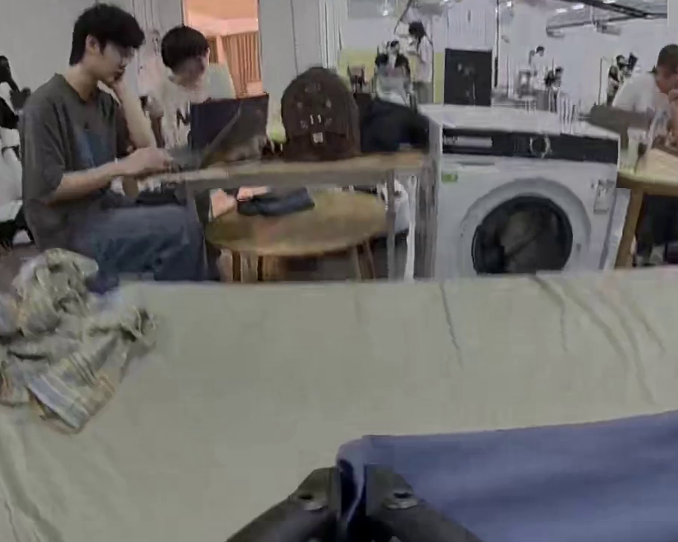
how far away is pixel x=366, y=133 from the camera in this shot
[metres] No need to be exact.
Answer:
approximately 1.30 m
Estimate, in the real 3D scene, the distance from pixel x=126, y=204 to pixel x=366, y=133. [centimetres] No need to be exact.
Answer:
approximately 87 cm
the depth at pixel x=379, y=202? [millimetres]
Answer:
approximately 1773 mm
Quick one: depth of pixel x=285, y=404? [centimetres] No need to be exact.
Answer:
approximately 57 cm
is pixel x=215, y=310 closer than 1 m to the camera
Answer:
yes
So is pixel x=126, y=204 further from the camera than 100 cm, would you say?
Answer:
yes
